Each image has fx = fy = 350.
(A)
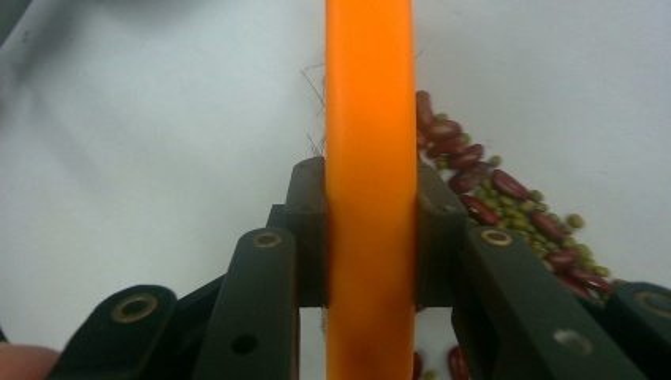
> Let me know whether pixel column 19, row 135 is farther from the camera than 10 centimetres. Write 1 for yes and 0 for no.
1
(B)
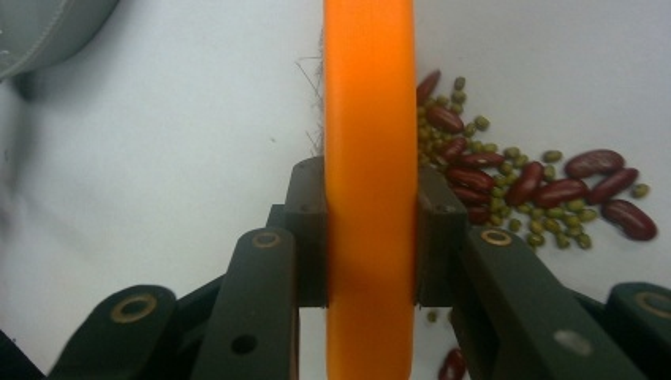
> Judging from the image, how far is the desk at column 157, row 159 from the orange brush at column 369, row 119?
It comes to 15.7 centimetres.
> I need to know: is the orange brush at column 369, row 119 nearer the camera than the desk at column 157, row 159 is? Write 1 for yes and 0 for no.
1
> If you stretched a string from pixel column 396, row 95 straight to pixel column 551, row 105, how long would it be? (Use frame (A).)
It comes to 8.5 centimetres.
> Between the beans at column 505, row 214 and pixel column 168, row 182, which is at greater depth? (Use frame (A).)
Pixel column 168, row 182 is further.
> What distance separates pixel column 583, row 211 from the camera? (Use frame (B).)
Around 11.2 centimetres.
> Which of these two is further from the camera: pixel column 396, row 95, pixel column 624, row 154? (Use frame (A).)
Farther: pixel column 624, row 154
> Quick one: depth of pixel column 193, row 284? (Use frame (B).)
I'd say 18.1 centimetres.
